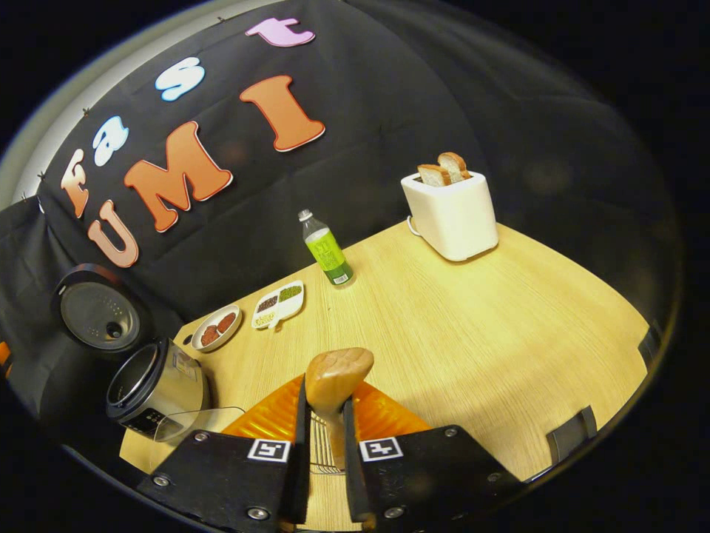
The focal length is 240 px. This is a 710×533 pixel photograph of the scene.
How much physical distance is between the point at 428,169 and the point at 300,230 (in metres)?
0.456

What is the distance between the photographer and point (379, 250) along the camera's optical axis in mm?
619

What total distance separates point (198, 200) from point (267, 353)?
57.4 centimetres

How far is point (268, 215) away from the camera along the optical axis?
2.204 feet

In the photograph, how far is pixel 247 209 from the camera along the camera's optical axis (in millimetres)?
651

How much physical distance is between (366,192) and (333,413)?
67.2 centimetres

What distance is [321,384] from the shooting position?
0.307 feet

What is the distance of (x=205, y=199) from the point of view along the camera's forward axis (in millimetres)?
608

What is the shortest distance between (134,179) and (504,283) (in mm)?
1082

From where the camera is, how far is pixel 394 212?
0.720m

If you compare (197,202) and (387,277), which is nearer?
(387,277)

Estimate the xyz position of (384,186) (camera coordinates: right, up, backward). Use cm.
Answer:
(9.6, 27.4, -67.4)

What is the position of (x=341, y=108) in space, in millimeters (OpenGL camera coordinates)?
(-19, 518, -538)

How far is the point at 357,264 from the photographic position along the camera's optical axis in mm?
608

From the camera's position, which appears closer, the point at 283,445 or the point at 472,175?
the point at 283,445

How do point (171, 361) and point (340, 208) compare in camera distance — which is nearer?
point (171, 361)

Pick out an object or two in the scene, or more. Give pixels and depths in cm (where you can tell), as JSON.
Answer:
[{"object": "wooden spoon", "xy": [336, 373], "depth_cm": 9.6}, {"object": "white divided dish", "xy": [280, 303], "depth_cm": 58.0}, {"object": "small plate", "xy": [217, 328], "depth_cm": 60.1}, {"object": "clear container", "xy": [205, 422]}, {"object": "white toaster", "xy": [452, 211], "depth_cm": 34.9}, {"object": "cooker", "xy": [154, 389], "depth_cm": 20.6}]

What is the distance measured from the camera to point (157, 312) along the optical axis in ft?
2.671
